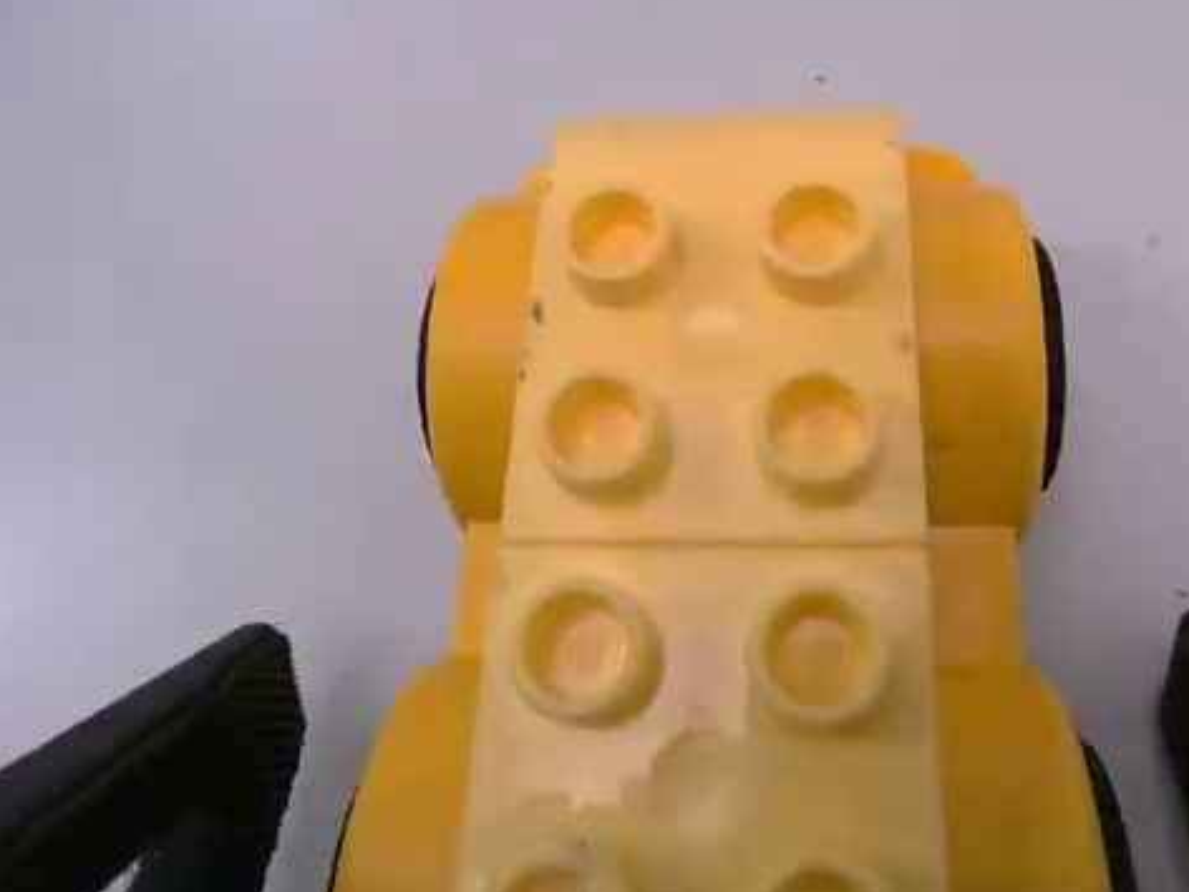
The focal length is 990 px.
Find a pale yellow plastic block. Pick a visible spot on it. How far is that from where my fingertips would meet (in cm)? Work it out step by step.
Where the fingertips would meet: pixel (728, 676), depth ≈ 9.5 cm
Pale yellow plastic block: pixel (709, 716), depth ≈ 6.3 cm
Ahead = object depth − fingertip depth = 6.3 − 9.5 = -3.2 cm
Right of the fingertips ≈ -0.1 cm
Down from the fingertips ≈ -0.9 cm
Distance = √(ahead² + right² + down²) = √((-3.2)² + (-0.1)² + (-0.9)²) = 3.3 cm
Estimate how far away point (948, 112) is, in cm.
12.8
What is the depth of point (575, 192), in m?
0.079
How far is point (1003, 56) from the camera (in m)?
0.131
